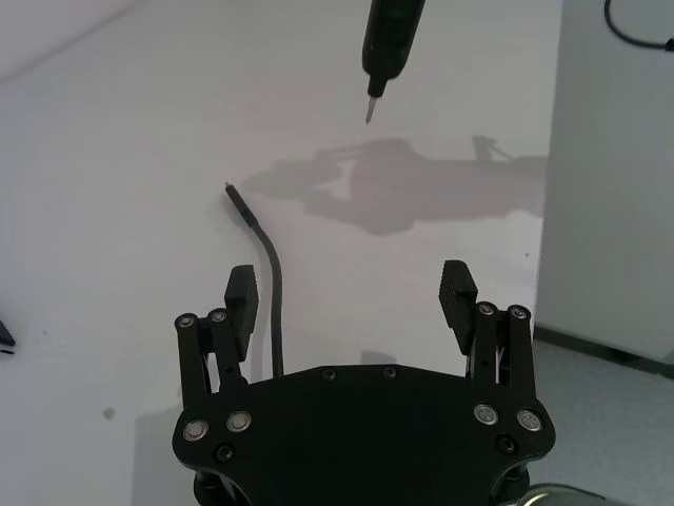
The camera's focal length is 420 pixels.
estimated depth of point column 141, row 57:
42.7 cm
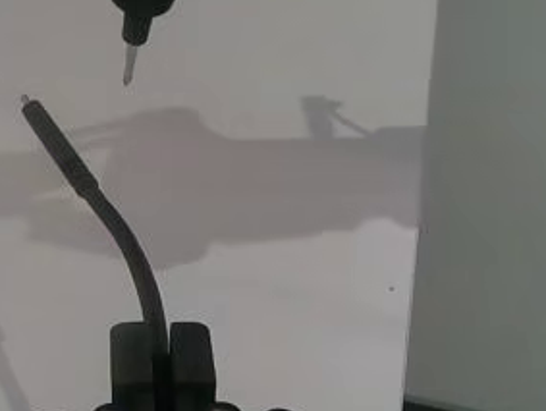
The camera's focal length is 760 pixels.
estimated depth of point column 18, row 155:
31.6 cm
